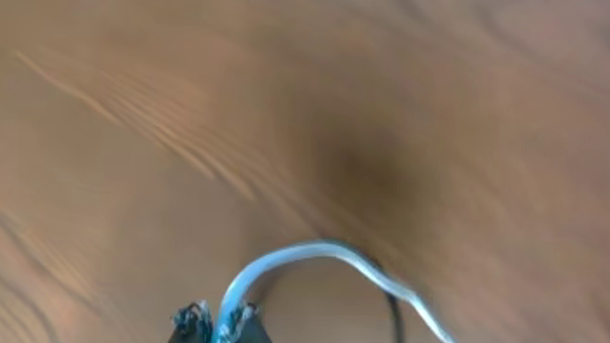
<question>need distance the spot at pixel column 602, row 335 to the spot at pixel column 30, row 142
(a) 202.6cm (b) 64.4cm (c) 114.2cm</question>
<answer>(b) 64.4cm</answer>
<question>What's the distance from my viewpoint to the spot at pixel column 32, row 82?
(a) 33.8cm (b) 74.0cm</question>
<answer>(b) 74.0cm</answer>
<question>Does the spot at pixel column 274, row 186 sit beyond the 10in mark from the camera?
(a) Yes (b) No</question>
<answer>(a) Yes</answer>
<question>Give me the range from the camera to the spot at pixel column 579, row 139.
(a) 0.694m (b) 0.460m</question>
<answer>(b) 0.460m</answer>
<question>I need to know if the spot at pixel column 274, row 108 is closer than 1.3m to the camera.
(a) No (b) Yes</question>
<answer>(b) Yes</answer>
